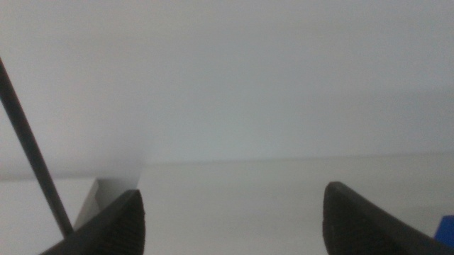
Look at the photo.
the blue cube at pixel [447, 228] horizontal side vs hand = right
the blue cube at pixel [447, 228] forward offset from the gripper tips along the gripper's pointing direction (cm) = 23
tool-frame up/down offset to the blue cube at pixel [447, 228] (cm) = down 19
